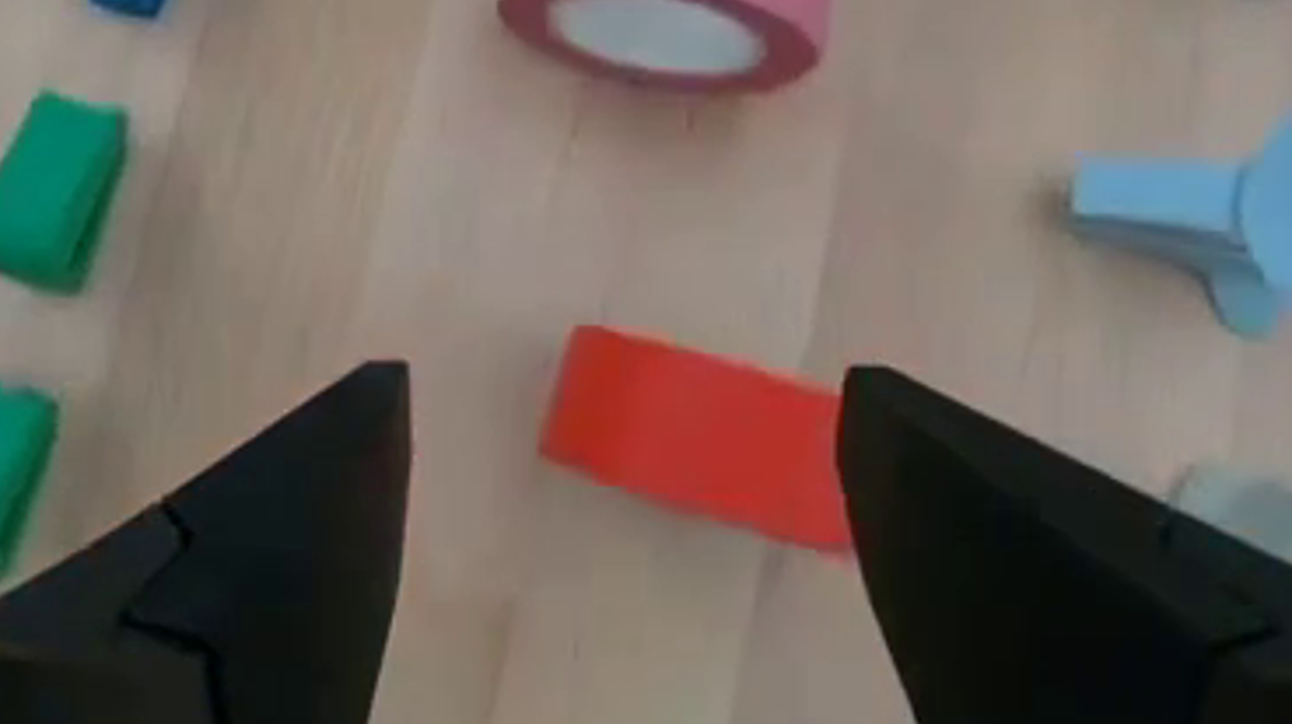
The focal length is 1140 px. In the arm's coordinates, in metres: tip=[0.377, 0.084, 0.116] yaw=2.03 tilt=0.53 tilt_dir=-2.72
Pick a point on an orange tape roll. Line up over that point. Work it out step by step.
Orange tape roll: at (681, 424)
Spot straight below the gripper: (585, 421)
Error right in the image ≈ 0.014 m
Error up in the image ≈ 0.000 m
Image right, in the arm's axes = (cos(yaw), sin(yaw)) = (cos(2.03), sin(2.03)) = (-0.443, 0.896)
Image up, in the arm's axes = (-sin(yaw), cos(yaw)) = (-0.896, -0.443)
Move = error right · image right + error up · image up = 0.014 · (-0.443, 0.896) + 0.000 · (-0.896, -0.443) = (-0.006, 0.013) m
Goal = tip + move = (0.377, 0.084) + (-0.006, 0.013) = (0.371, 0.097) m
Distance to move = √((-0.006)² + 0.013²) = 0.014 m
Lined up to begin with (within 0.02 m)? 0.014 < 0.02, so yes
